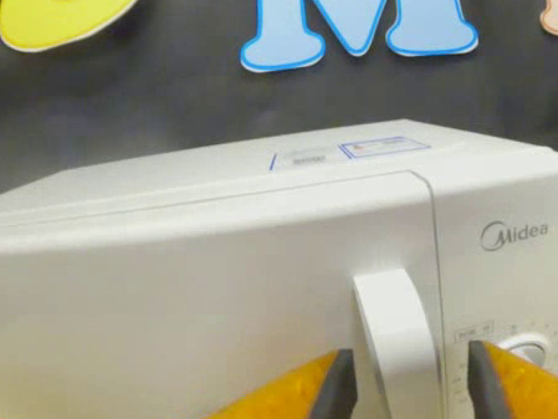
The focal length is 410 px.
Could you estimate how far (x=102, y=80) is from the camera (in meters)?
0.511

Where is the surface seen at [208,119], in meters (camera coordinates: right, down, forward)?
(-0.102, -0.134, 0.531)

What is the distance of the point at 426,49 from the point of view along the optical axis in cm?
49.8

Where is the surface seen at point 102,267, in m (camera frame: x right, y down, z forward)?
(-0.072, 0.027, 0.147)

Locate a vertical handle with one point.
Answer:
(402, 377)

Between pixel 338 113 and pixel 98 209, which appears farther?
pixel 338 113

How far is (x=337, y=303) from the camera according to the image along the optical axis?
5.97 inches

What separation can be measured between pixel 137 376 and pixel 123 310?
0.043 m

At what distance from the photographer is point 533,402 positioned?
0.084 m

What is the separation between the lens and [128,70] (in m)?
0.510

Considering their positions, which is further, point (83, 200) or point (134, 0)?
point (134, 0)

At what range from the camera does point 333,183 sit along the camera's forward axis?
15.6 cm

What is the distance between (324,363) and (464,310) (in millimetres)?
68

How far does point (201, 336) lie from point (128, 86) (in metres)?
0.474

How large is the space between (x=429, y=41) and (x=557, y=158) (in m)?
0.446

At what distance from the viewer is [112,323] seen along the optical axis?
0.157m

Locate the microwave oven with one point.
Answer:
(206, 302)

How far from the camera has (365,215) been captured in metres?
0.141

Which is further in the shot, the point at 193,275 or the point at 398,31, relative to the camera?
the point at 398,31
